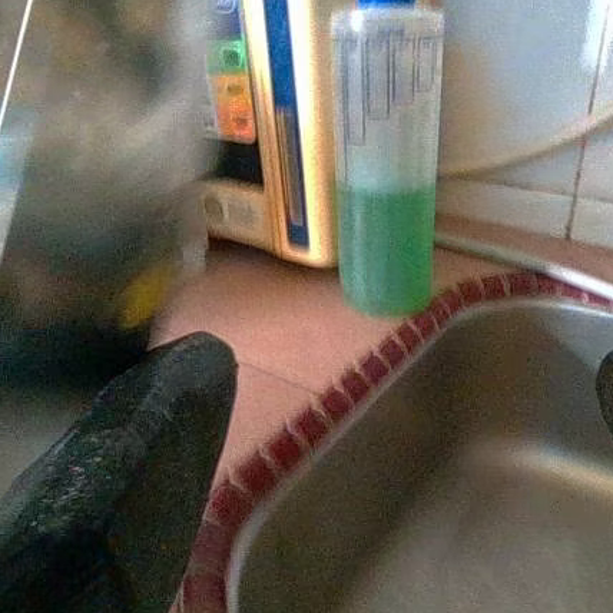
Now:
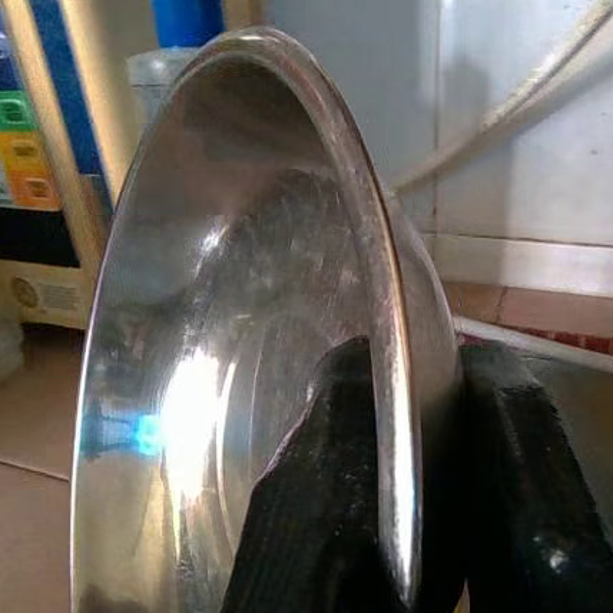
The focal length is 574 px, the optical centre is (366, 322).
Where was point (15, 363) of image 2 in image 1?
[199, 268]
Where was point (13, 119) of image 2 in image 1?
[230, 64]
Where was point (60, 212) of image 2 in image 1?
[255, 144]
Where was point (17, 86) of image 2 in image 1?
[238, 37]
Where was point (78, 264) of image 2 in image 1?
[262, 189]
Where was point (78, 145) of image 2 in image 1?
[278, 87]
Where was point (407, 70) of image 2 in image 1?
[571, 35]
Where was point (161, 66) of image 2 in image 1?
[359, 22]
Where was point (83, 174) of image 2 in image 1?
[280, 112]
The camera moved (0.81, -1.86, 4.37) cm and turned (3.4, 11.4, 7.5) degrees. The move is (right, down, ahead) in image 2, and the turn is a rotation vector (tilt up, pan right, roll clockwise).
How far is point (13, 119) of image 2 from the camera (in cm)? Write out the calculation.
In image 1: (230, 64)
Lens distortion: small
With the camera's turn undone = (230, 64) rotated by (-3.4, -11.4, -7.5) degrees = (74, 115)
Disparity in x = 74 - 13 = 61 px
Pixels from centre = 74 - 366 = -292 px
Depth = (focal length * move right - pixels from centre * move ahead) / disparity = (574 * 0.81 - (-292) * 4.37) / 61 = (464.94 - (-1276.04)) / 61 = 1740.98 / 61 = 28.5 cm
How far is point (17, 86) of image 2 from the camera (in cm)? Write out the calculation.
In image 1: (238, 37)
Lens distortion: small
With the camera's turn undone = (238, 37) rotated by (-3.4, -11.4, -7.5) degrees = (80, 87)
Disparity in x = 80 - 17 = 63 px
Pixels from centre = 80 - 366 = -286 px
Depth = (focal length * move right - pixels from centre * move ahead) / disparity = (574 * 0.81 - (-286) * 4.37) / 63 = (464.94 - (-1249.82)) / 63 = 1714.76 / 63 = 27.2 cm
